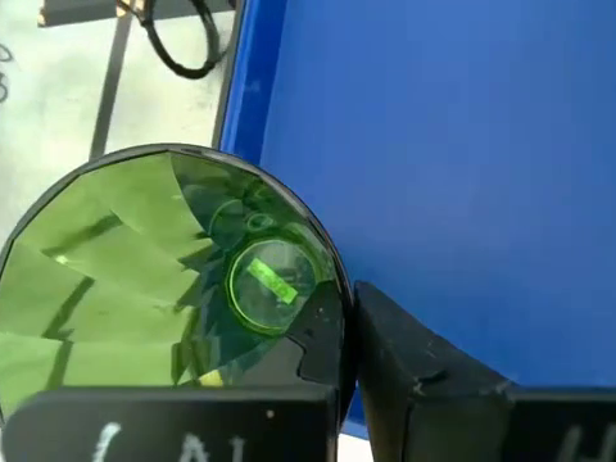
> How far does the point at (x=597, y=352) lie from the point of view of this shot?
Approx. 20.2 cm
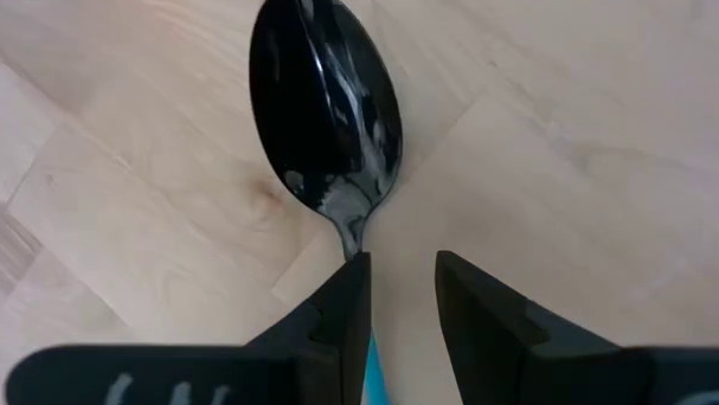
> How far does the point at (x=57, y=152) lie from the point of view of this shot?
Approx. 13.7 cm
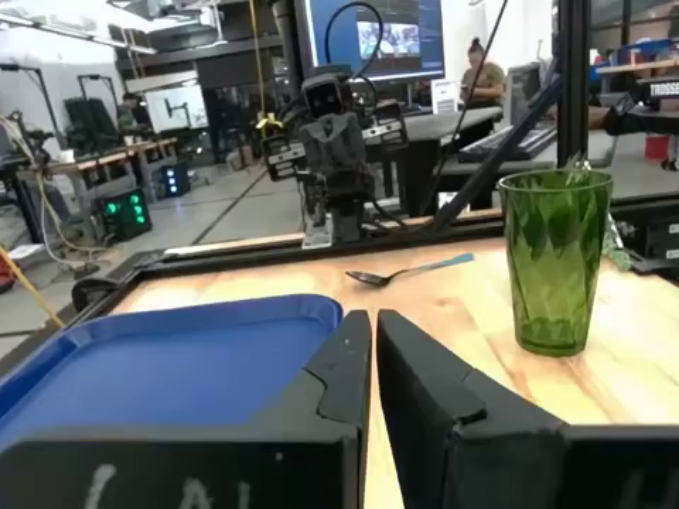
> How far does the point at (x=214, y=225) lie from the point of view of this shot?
Approx. 444.7 cm
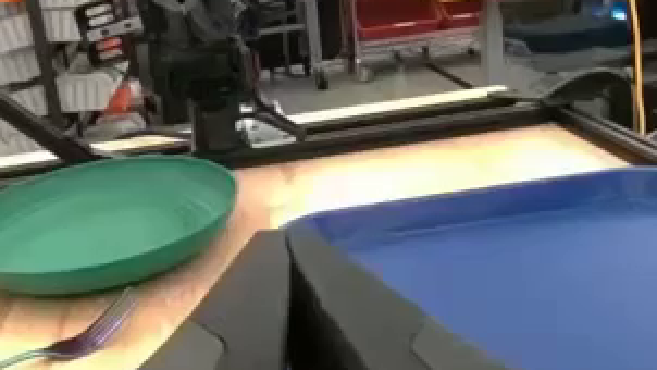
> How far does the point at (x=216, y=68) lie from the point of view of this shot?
Approx. 71.2 cm
